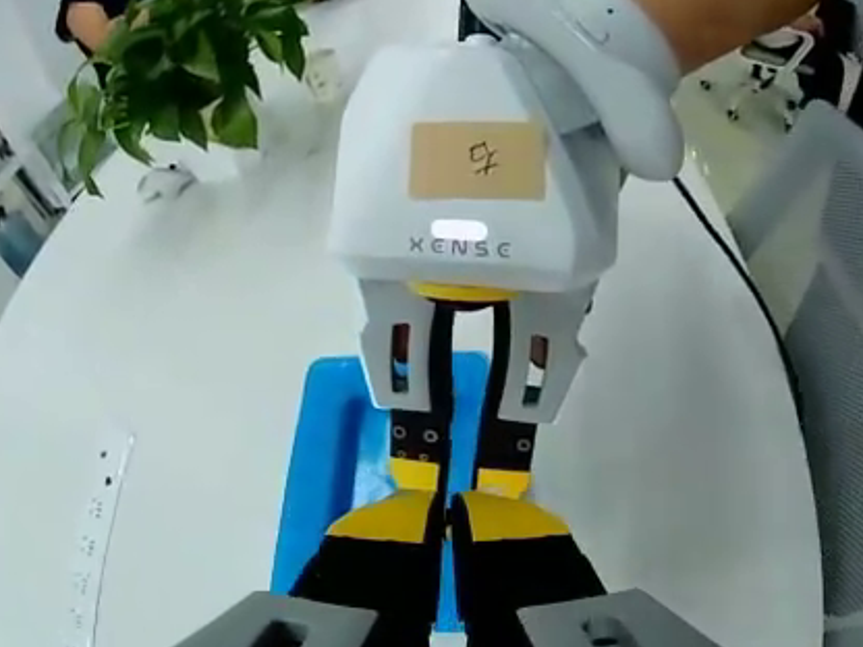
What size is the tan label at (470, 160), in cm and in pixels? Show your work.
Actual span ~ 2.5 cm
Edge pixels: (411, 160), (544, 160)
Span in pixels = 544 - 411 = 133 px
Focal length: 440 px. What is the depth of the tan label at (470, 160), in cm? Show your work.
Distance = focal length * actual span / span in pixels = 440 * 2.5 / 133 = 8.3 cm
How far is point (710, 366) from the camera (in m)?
0.285
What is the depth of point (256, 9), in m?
0.403
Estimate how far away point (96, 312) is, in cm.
46.1
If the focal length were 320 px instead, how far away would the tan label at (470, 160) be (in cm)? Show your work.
Distance = focal length * actual span / span in pixels = 320 * 2.5 / 133 = 6.0 cm
